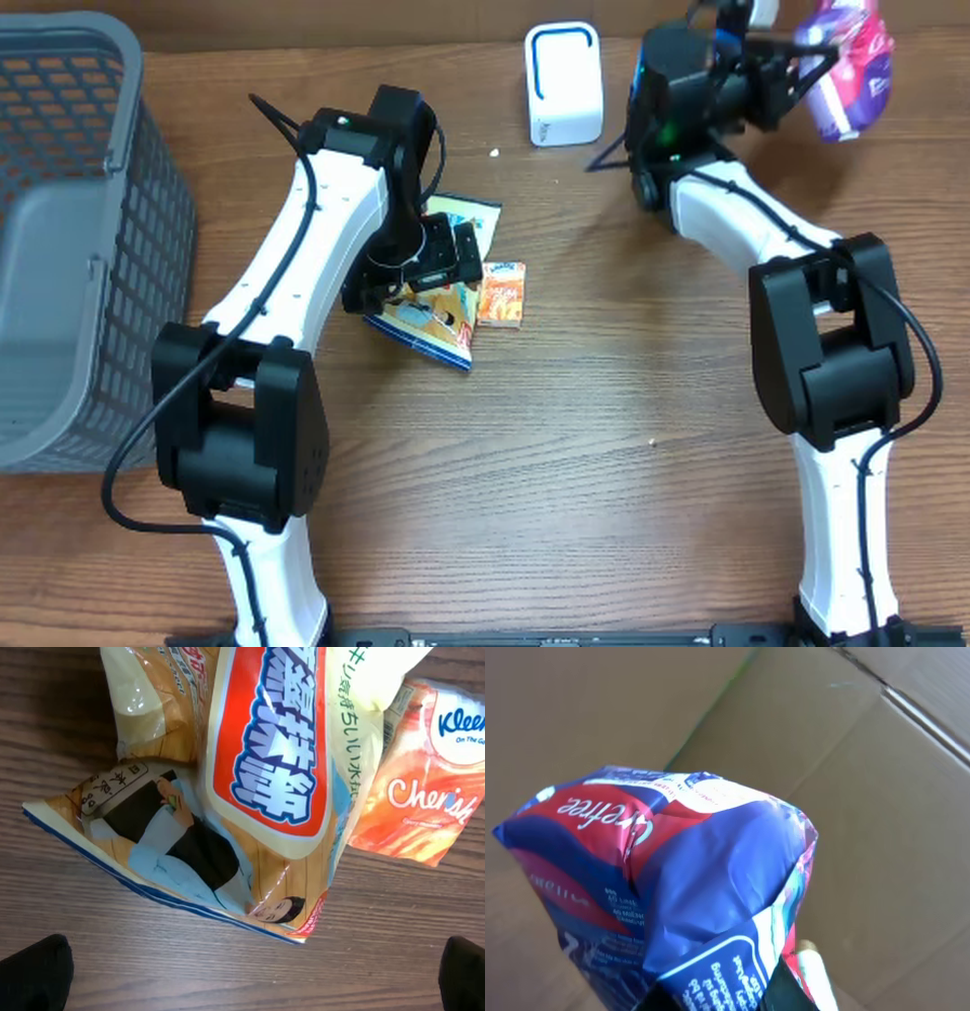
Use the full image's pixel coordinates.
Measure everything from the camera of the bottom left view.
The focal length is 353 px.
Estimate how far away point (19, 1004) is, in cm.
6.9
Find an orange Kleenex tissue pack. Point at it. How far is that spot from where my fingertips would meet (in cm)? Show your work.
Where the fingertips would meet: pixel (246, 956), depth ~ 9.5 cm
Orange Kleenex tissue pack: pixel (441, 777), depth ~ 14.0 cm
Ahead = object depth - fingertip depth = 14.0 - 9.5 = 4.5 cm
Right of the fingertips ~ 7.7 cm
Down from the fingertips ~ -5.6 cm
Distance = sqrt(ahead**2 + right**2 + down**2) = sqrt(4.5**2 + 7.7**2 + (-5.6)**2) = 10.5 cm
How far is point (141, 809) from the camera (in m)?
0.118
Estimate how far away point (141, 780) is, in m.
0.121
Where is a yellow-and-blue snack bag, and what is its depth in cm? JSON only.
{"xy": [270, 777], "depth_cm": 10.1}
